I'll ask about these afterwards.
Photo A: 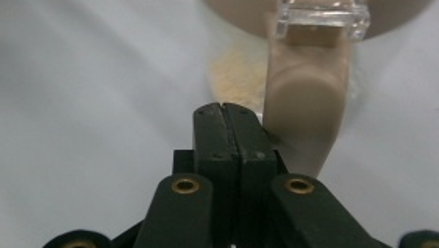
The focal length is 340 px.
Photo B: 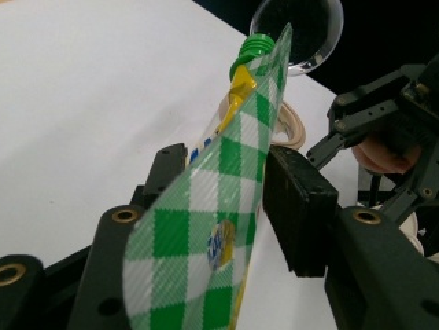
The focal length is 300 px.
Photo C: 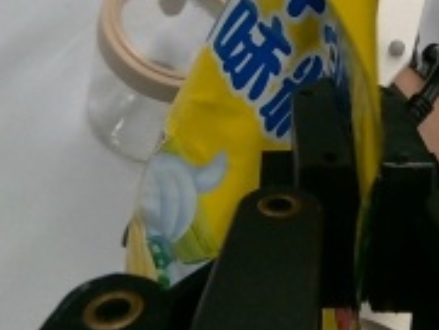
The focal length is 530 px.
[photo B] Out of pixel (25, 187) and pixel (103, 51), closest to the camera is pixel (25, 187).
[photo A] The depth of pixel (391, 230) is 0.14 meters.
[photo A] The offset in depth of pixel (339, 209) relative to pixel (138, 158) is -0.10 meters.
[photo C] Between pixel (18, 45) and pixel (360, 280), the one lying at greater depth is pixel (18, 45).
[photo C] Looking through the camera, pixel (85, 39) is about 0.36 meters away.
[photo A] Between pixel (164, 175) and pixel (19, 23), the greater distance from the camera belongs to pixel (19, 23).
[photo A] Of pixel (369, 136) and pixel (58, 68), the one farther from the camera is pixel (58, 68).
